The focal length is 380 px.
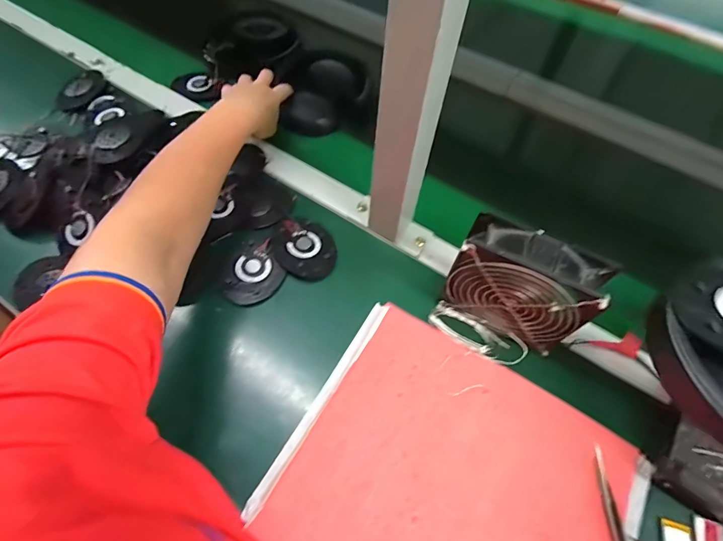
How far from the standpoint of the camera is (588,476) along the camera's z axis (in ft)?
1.067

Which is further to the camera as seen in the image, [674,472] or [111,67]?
[111,67]

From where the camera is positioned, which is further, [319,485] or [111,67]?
[111,67]

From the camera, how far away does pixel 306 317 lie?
40.5cm

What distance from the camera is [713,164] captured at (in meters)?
0.703

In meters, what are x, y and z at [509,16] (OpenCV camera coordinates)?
(0.315, -0.539, 0.816)

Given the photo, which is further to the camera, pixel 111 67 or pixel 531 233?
pixel 111 67

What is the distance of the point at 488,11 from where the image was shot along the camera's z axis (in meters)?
0.814

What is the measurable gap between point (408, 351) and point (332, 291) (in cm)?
10.5

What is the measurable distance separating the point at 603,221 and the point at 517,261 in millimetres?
585

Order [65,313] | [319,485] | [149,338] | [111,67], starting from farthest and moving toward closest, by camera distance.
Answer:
[111,67]
[319,485]
[149,338]
[65,313]

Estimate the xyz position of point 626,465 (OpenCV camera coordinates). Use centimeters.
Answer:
(23.2, 17.1, 33.6)

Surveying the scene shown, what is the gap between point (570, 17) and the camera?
2.532 ft

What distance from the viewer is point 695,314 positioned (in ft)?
0.886

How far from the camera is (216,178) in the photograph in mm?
368

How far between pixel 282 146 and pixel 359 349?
31.0 cm

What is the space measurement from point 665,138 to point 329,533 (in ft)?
3.046

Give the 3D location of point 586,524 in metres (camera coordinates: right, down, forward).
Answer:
(0.182, 0.205, 0.311)

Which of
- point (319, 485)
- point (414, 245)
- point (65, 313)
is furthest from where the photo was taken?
point (414, 245)

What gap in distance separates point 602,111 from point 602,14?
0.182m

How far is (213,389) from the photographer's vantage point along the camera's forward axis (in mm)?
362

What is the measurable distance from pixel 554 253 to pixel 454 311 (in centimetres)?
12.3

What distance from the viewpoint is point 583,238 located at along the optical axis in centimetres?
79.0
